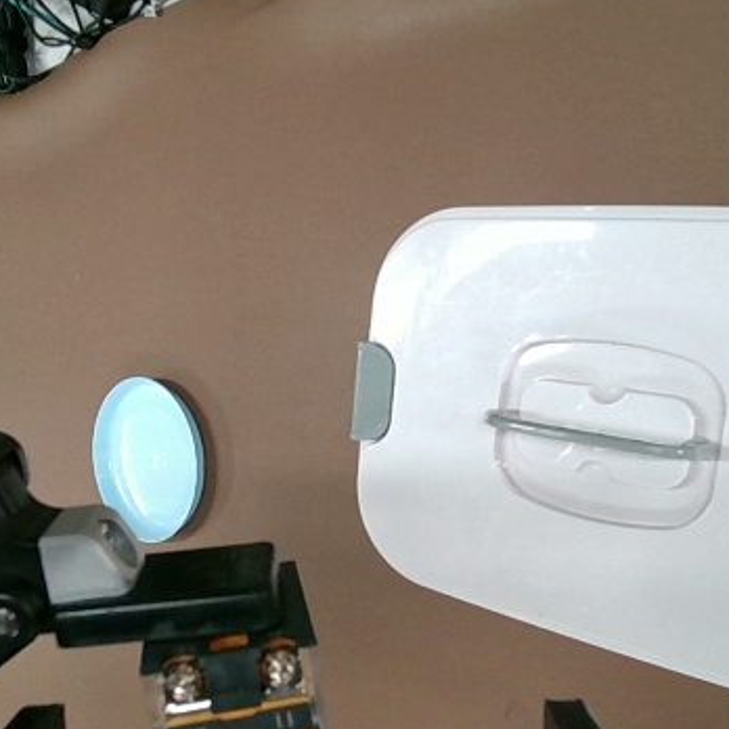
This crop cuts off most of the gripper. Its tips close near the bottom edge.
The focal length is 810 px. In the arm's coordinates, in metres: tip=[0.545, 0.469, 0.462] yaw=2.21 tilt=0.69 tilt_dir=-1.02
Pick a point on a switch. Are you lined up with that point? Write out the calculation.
Switch: at (239, 721)
Spot straight below the gripper: (719, 506)
Gap right in the image ~ 0.018 m (as if seen from straight overhead; perspective puts the point's pixel left of the landing spot)
Gap up in the image ~ 0.015 m (as if seen from straight overhead; perspective puts the point's pixel below the landing spot)
Image right, in the arm's axes = (cos(yaw), sin(yaw)) = (cos(2.21), sin(2.21)) = (-0.597, 0.803)
Image up, in the arm's axes = (-sin(yaw), cos(yaw)) = (-0.803, -0.597)
Move = gap right * image right + gap up * image up = 0.018 * (-0.597, 0.803) + 0.015 * (-0.803, -0.597) = (-0.023, 0.005) m
New position = tip + move = (0.545, 0.469) + (-0.023, 0.005) = (0.522, 0.474) m
Length of the move = sqrt((-0.023)**2 + 0.005**2) = 0.024 m
Lined up (within 0.02 m)? 0.024 >= 0.02, so no
